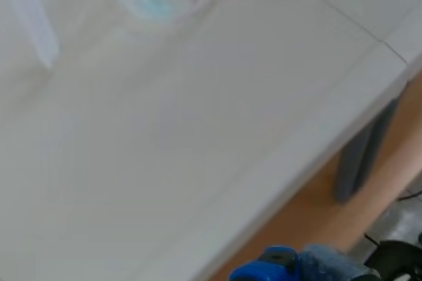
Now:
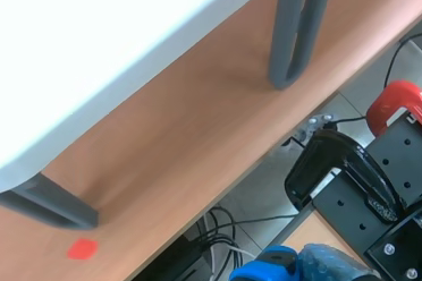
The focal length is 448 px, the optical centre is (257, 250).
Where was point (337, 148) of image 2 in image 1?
[404, 257]
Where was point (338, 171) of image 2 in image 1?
[408, 278]
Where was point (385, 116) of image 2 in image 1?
out of view
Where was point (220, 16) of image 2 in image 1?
[303, 176]
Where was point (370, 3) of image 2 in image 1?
[419, 115]
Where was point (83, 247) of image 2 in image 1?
out of view
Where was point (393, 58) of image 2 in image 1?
out of view
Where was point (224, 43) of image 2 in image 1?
hidden
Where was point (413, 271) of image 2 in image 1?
out of view
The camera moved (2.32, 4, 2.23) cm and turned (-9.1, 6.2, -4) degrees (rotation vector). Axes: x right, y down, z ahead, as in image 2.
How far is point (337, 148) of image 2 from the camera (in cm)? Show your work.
Same point in image 1: (404, 257)
Lens distortion: small
Without the rotation = (404, 257) rotated by (9.1, -6.2, 4) degrees = (355, 195)
Parallax in y = 195 - 148 = 47 px
Pixels from centre = 195 - 250 = -55 px
Depth = (focal length * move down - pixels from centre * move ahead) / parallax = (448 * 4 - (-55) * 2.23) / 47 = (1792 - (-122.65)) / 47 = 1914.65 / 47 = 40.7 cm
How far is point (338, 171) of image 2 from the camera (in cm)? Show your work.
Same point in image 1: (408, 278)
Lens distortion: small
Without the rotation = (408, 278) rotated by (9.1, -6.2, 4) degrees = (356, 215)
Parallax in y = 215 - 171 = 44 px
Pixels from centre = 215 - 250 = -35 px
Depth = (focal length * move down - pixels from centre * move ahead) / parallax = (448 * 4 - (-35) * 2.23) / 44 = (1792 - (-78.05)) / 44 = 1870.05 / 44 = 42.5 cm
